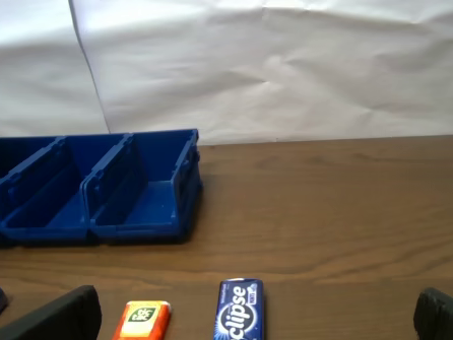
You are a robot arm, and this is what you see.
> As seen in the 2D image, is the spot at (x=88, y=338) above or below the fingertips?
below
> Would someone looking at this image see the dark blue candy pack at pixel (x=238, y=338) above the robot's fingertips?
no
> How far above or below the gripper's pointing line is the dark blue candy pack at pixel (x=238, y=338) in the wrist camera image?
down 0.141 m
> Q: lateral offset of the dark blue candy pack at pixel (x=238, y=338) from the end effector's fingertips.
left 0.018 m
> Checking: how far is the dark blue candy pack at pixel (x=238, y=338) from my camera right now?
0.244 m
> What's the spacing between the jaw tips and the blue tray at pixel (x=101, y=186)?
0.321 m
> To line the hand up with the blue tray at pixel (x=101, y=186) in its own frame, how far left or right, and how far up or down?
left 0.181 m / down 0.100 m
